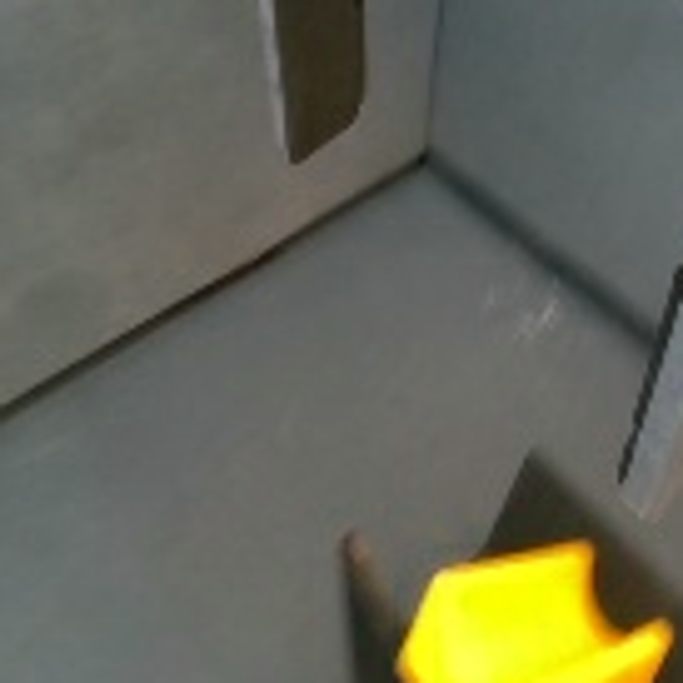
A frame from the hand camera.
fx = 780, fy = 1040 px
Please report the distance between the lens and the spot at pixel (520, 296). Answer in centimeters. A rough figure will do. Around 45 centimeters.
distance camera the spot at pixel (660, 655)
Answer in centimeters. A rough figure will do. Around 28 centimeters.
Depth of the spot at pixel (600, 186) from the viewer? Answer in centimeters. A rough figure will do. Around 45 centimeters.
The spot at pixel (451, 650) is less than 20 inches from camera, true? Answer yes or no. Yes.
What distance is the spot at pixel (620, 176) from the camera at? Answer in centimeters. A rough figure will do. Around 44 centimeters.
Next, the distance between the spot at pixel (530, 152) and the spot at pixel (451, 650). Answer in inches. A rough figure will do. Around 12 inches.
